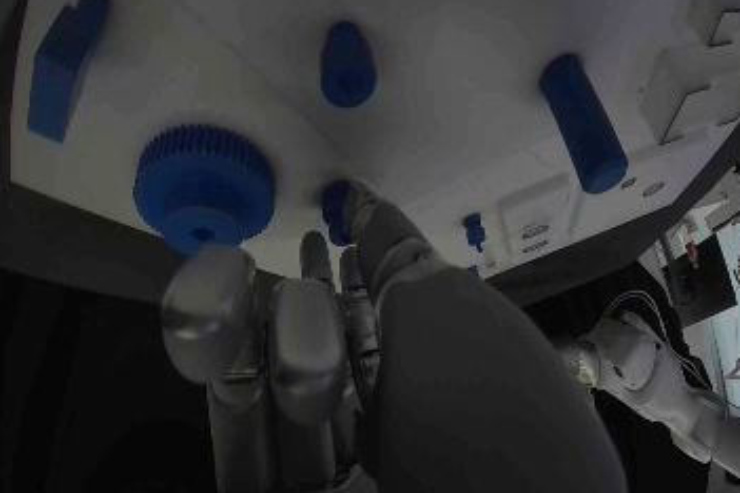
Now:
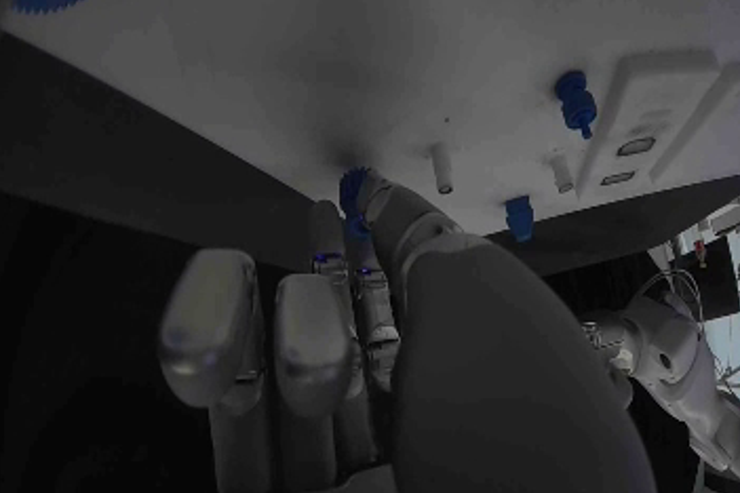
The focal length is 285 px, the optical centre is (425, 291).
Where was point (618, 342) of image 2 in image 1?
[577, 361]
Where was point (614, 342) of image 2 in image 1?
[573, 361]
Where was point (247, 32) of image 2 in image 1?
[299, 245]
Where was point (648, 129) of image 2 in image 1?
[539, 221]
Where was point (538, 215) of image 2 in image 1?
[490, 274]
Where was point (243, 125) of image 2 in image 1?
[294, 271]
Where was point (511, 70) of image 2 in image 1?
[429, 229]
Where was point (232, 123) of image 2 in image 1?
[288, 271]
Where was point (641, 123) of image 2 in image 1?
[531, 220]
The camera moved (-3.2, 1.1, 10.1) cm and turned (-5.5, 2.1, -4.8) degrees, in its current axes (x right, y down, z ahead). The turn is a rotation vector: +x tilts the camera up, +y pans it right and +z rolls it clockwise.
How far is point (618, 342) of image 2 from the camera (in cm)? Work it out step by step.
Match in image 1: (577, 361)
Lens distortion: too large to triangulate
Depth by eye: about 28.8 cm
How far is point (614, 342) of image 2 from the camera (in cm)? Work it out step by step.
Match in image 1: (573, 361)
Lens distortion: too large to triangulate
Depth by eye: about 28.6 cm
